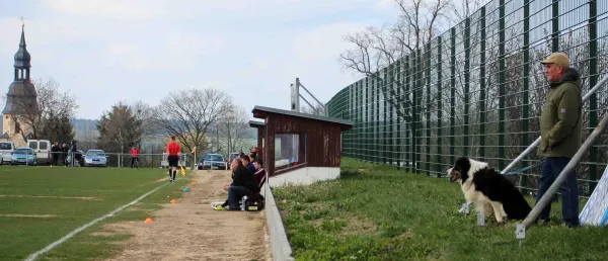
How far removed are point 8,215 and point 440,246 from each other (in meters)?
10.2

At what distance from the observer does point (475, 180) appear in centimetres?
957

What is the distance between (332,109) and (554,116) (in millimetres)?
42094

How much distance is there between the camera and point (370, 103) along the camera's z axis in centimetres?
3297

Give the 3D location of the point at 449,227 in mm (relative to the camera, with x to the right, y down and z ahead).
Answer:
(1673, 1113, 8922)

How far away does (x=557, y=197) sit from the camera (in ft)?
38.8

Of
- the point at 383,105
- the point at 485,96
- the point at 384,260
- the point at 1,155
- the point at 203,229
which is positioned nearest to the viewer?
the point at 384,260

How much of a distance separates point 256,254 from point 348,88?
29.8 meters

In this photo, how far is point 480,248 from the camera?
23.7ft

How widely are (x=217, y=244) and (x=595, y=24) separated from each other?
660 cm

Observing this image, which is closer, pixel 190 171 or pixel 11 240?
pixel 11 240

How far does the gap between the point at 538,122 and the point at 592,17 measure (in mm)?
2543

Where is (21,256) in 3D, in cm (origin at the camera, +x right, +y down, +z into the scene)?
(-360, 161, 990)

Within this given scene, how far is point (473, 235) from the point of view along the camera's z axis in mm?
8188

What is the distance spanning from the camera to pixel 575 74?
8078mm

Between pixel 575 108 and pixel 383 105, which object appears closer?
pixel 575 108

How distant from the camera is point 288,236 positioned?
34.0ft

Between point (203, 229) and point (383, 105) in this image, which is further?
point (383, 105)

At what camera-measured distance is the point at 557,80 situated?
8117 millimetres

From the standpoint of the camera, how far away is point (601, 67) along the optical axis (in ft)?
37.7

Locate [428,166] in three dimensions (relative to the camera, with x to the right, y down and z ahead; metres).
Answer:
(3.60, 1.04, 22.52)

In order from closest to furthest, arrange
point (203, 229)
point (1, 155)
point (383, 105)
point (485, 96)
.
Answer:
point (203, 229)
point (485, 96)
point (383, 105)
point (1, 155)

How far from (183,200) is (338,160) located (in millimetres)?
6755
